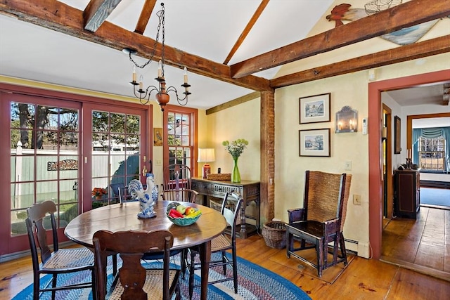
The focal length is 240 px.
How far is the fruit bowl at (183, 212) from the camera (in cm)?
194.2
